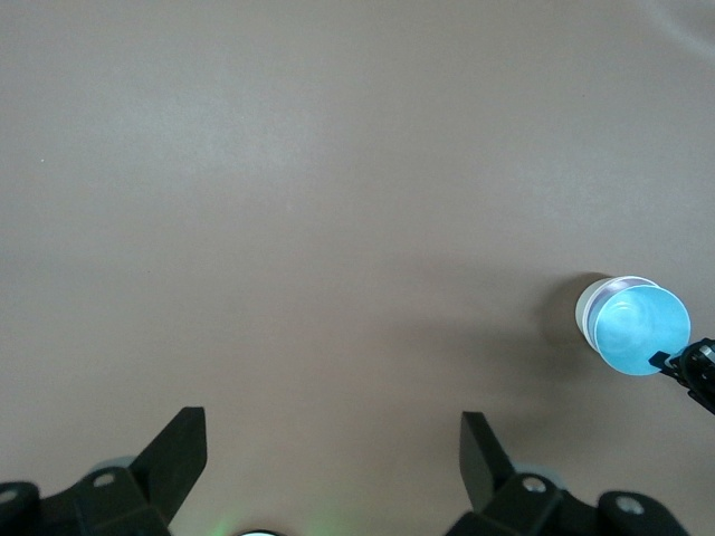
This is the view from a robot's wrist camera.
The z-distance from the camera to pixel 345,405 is 0.66 m.
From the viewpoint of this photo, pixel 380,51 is 0.58 m away.
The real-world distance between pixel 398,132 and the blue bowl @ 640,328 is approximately 0.44 m.
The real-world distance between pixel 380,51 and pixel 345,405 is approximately 0.51 m.
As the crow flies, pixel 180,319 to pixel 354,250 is 0.28 m.
